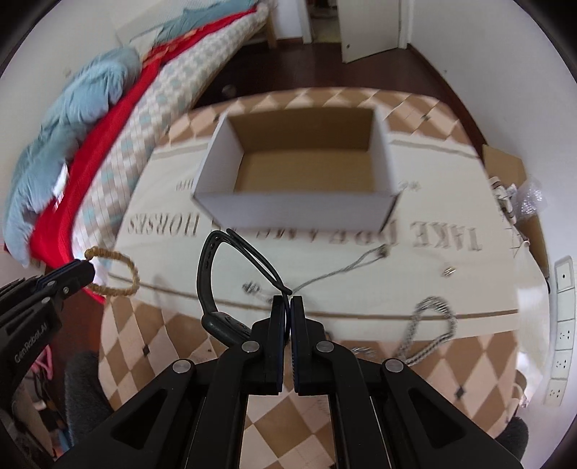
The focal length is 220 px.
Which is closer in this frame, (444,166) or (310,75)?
(444,166)

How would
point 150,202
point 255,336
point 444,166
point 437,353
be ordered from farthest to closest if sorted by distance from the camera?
point 150,202 → point 444,166 → point 437,353 → point 255,336

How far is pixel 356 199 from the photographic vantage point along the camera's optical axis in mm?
166

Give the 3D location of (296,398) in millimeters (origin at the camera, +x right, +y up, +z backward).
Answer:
(9, -144, -173)

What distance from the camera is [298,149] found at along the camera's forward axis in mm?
271

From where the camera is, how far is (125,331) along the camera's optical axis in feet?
0.740

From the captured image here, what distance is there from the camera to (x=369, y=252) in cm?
21.2

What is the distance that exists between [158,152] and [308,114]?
0.962ft

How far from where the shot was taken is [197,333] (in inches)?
8.34

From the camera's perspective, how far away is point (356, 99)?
0.984 feet

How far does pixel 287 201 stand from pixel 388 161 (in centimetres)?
9.4

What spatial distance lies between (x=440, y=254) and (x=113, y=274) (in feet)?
1.430

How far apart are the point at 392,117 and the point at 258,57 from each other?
1802 millimetres

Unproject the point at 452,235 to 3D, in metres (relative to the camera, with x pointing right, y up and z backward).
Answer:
(0.185, 0.011, -0.199)

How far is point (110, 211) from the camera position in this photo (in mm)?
336

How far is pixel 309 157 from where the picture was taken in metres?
0.265

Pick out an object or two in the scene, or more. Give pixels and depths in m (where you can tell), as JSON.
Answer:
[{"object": "small earring", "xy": [449, 271], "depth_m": 0.187}, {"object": "open white cardboard box", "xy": [299, 201], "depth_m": 0.180}, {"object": "black watch", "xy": [205, 283], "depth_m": 0.123}, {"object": "thin silver chain", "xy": [335, 274]}, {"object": "thick silver chain bracelet", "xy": [428, 324]}]

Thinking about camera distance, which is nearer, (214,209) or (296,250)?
(214,209)
